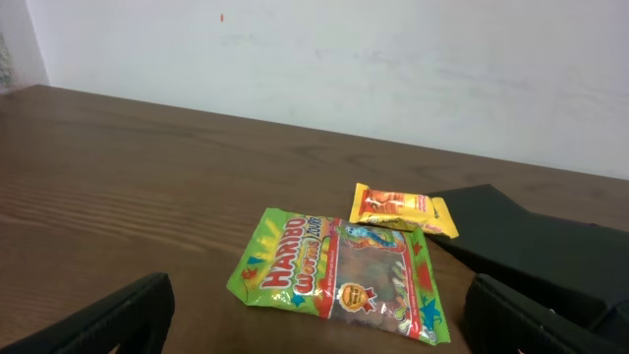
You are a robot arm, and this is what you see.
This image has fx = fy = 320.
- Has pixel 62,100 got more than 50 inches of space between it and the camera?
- Nope
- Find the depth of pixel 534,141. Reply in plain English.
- Close to 23.4 inches.
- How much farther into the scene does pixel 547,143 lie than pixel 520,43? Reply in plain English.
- Around 3.2 inches, I think.
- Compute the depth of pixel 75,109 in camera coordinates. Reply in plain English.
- Pixel 75,109 sits about 21.4 inches away.
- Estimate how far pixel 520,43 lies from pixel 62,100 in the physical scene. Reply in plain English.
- About 31.3 inches apart.
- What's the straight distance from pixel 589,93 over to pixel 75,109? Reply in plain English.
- Just about 34.9 inches.
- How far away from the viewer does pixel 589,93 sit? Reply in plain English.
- 21.4 inches.
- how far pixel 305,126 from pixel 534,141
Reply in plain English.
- It comes to 17.1 inches.
